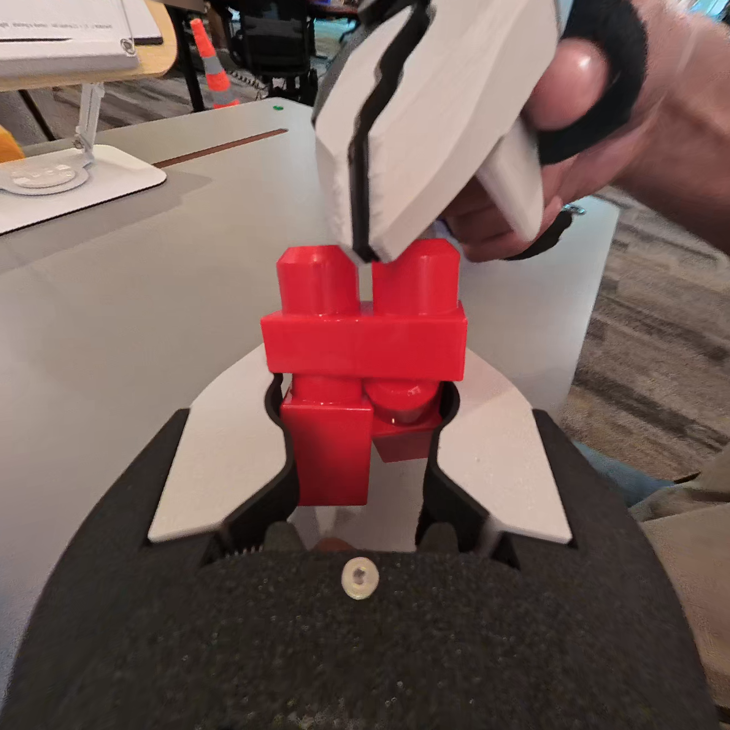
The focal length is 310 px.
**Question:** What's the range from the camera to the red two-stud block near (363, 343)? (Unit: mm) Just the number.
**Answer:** 85

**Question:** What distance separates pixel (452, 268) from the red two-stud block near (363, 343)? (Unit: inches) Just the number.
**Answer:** 1.2

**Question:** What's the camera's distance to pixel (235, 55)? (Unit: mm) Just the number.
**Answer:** 2199

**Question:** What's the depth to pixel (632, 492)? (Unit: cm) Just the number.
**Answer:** 35.2

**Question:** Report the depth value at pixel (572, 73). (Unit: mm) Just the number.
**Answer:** 70

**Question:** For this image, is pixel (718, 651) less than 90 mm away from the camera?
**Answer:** no

